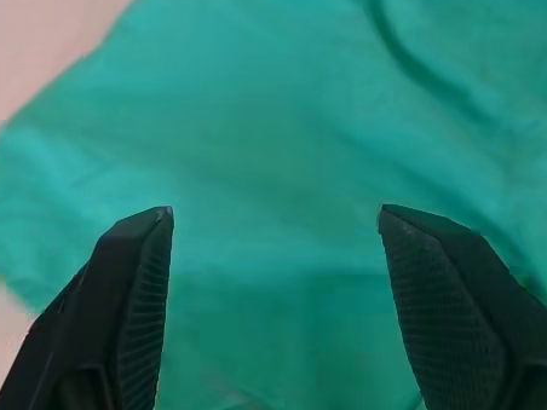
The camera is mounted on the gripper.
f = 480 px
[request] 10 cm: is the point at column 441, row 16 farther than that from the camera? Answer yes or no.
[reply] Yes.
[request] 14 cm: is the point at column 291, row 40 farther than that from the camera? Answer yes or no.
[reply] Yes.
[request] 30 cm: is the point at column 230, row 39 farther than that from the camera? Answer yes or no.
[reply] No.
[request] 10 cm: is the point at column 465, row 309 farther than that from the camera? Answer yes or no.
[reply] No.
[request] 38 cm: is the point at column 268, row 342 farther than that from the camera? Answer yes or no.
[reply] No.
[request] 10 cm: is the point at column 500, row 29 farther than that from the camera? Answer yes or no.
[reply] Yes.
